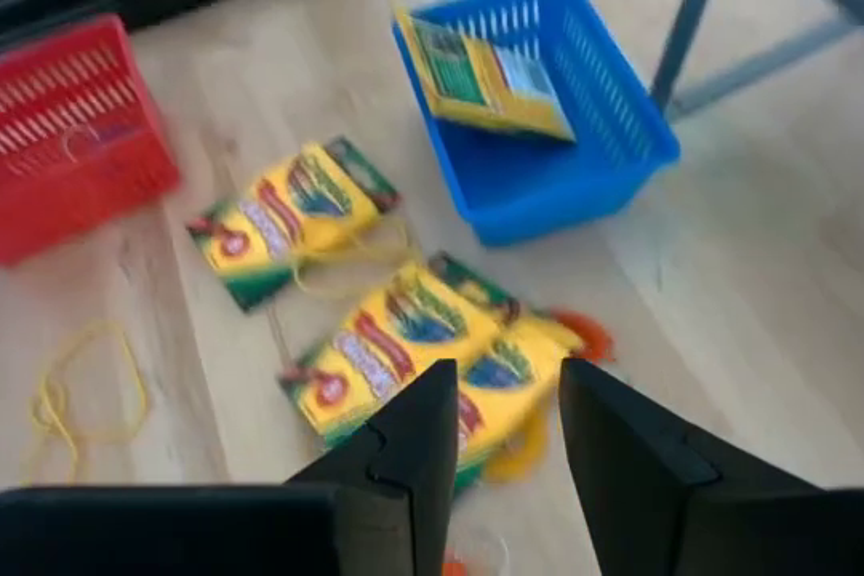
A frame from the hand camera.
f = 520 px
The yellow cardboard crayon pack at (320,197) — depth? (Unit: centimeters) 31cm
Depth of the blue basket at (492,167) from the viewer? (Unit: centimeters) 32cm
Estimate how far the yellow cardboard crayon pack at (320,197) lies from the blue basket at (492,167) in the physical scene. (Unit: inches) 4in
